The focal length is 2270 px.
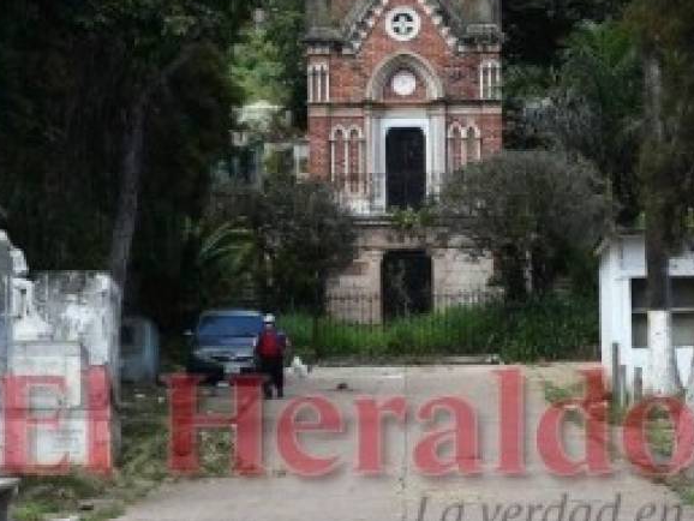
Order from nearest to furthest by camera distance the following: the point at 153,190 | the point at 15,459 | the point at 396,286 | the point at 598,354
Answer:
the point at 15,459
the point at 153,190
the point at 598,354
the point at 396,286

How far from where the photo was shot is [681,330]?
36463 millimetres

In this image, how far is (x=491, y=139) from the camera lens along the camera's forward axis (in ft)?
225

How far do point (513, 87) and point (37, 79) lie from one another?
1713 inches

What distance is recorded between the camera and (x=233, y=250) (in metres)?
52.0

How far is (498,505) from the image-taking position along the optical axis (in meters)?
19.5

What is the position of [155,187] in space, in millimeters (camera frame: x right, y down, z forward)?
(-3640, -1382, 43294)

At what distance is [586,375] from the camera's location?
134 ft

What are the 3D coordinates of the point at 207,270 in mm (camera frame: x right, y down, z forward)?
(-3016, 218, 49143)

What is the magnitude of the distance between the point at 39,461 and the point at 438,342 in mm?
31358

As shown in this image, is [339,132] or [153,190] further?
[339,132]

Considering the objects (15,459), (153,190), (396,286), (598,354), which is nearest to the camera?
(15,459)

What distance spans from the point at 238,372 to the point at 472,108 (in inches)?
1168

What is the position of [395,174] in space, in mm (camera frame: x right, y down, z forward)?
(1503, -2654, 70249)

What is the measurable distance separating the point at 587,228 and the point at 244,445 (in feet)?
95.4

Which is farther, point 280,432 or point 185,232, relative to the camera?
point 185,232

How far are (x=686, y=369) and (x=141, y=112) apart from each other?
9.67 metres

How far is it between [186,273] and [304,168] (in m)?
26.5

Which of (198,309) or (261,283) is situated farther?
(261,283)

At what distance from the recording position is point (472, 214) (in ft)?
189

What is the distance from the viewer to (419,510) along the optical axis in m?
19.1

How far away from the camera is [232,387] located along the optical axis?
38698 millimetres

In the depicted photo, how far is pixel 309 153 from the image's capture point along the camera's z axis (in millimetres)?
71042
